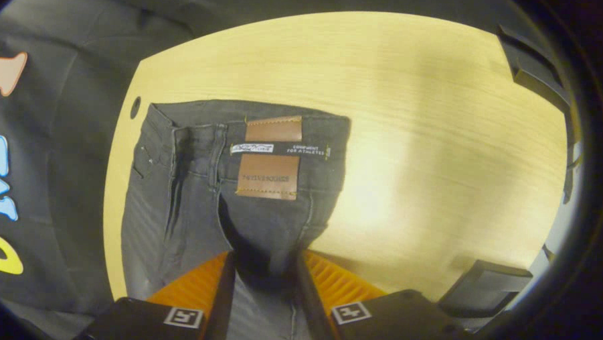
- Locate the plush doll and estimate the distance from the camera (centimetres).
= not in view
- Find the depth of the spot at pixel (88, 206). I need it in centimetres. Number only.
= 54.7
